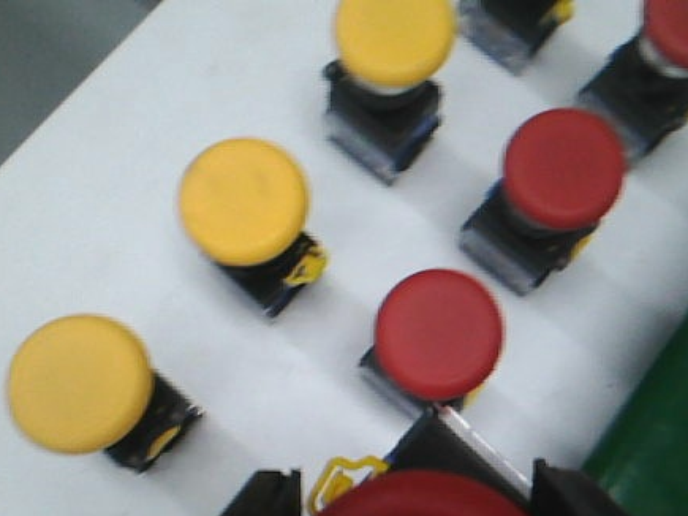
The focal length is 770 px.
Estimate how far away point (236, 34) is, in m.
0.317
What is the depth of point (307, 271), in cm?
26.3
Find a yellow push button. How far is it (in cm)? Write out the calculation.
Location: (393, 43)
Edge pixels: (337, 44), (451, 44)
Apparent size = 451 - 337 = 114 px
Physical size: about 3.5 cm
Distance from the camera = focal length * physical size / apparent size = 770 * 3.5 / 114 = 23.6 cm
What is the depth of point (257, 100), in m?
0.312
